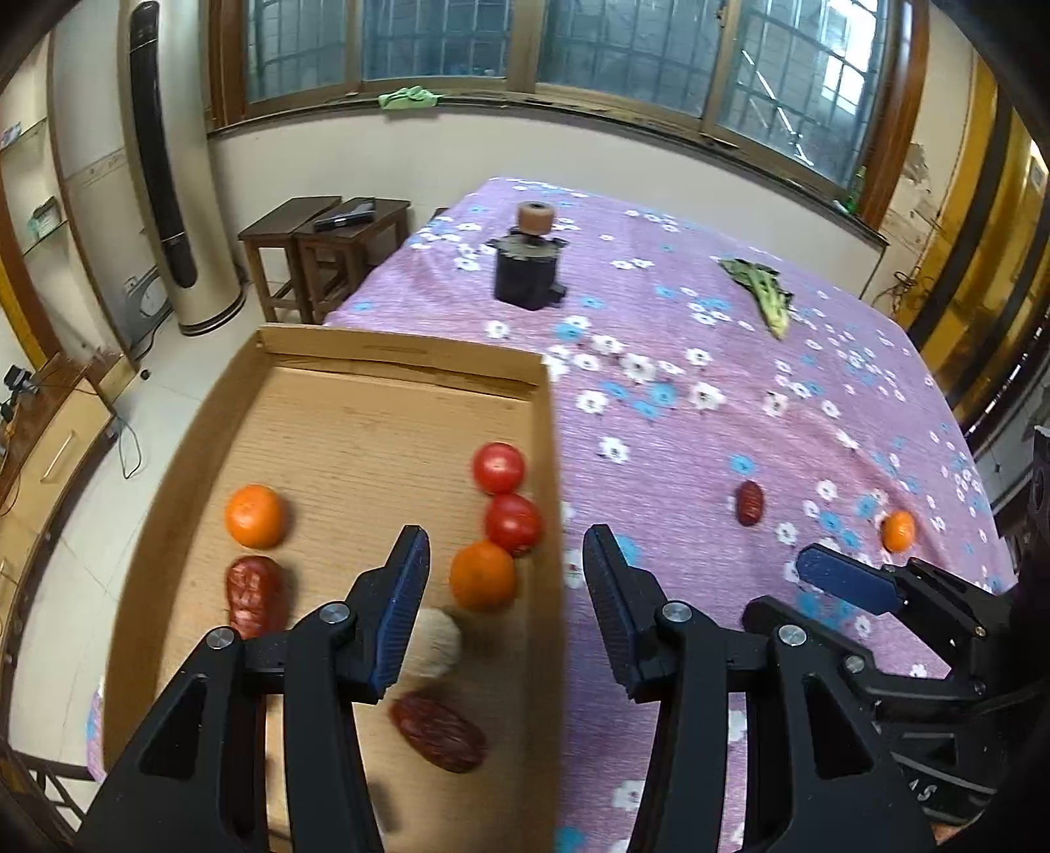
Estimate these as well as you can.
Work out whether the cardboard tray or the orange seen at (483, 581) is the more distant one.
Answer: The cardboard tray
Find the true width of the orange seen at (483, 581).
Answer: About 3cm
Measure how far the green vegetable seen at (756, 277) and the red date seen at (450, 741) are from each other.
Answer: About 59cm
